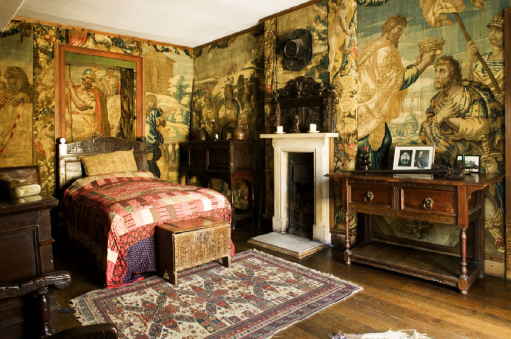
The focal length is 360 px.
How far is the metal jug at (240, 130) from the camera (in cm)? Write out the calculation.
Opposite edges: (239, 120), (239, 139)
Actual span ~ 29.9 cm
Apparent span = 139 - 120 = 19 px
Distance = focal length * actual span / apparent span = 360 * 29.9 / 19 = 566.5 cm
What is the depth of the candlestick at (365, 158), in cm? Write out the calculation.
Opposite edges: (365, 146), (365, 170)
Actual span ~ 26.9 cm
Apparent span = 170 - 146 = 24 px
Distance = focal length * actual span / apparent span = 360 * 26.9 / 24 = 403.5 cm
